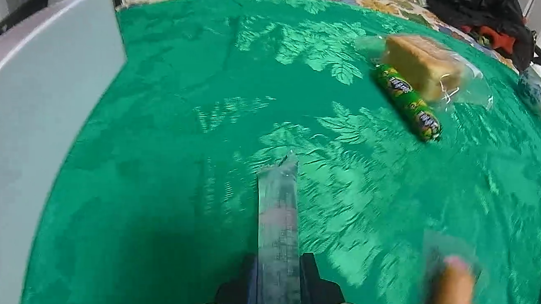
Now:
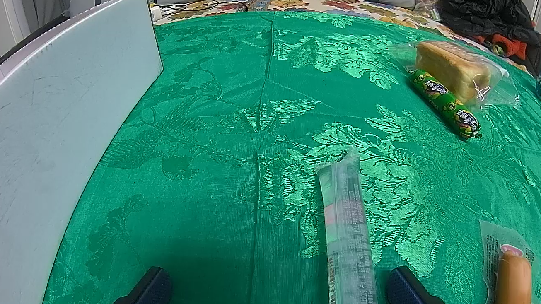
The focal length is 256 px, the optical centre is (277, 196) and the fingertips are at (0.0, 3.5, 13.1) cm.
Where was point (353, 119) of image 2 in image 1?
[305, 118]
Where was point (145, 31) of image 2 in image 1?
[108, 26]
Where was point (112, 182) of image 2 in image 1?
[74, 184]
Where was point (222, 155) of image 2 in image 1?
[170, 157]
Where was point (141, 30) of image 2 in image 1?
[104, 25]
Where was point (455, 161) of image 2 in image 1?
[408, 166]
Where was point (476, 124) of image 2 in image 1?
[437, 127]
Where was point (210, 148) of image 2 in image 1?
[160, 150]
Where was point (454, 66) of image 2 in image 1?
[422, 64]
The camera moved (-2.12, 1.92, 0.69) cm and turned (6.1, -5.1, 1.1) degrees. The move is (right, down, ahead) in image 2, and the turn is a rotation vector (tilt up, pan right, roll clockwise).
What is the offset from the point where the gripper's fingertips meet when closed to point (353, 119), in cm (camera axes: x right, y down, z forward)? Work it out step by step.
Same point in image 1: (305, 118)
Lens distortion: too large to triangulate
Depth: about 18.1 cm
Right of the camera: about 5.8 cm
Down from the camera: about -5.7 cm
From the fingertips = (right, down, depth) - fingertips = (5.8, -5.7, 18.1) - (0.0, 3.5, 13.1) = (5.8, -9.2, 5.0) cm
Between the fingers? no
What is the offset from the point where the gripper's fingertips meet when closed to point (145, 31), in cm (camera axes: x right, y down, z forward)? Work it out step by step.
Same point in image 1: (108, 26)
Lens distortion: too large to triangulate
Depth: about 18.8 cm
Right of the camera: about -13.0 cm
Down from the camera: about -16.2 cm
From the fingertips = (right, down, depth) - fingertips = (-13.0, -16.2, 18.8) - (0.0, 3.5, 13.1) = (-13.0, -19.7, 5.7) cm
Between the fingers? no
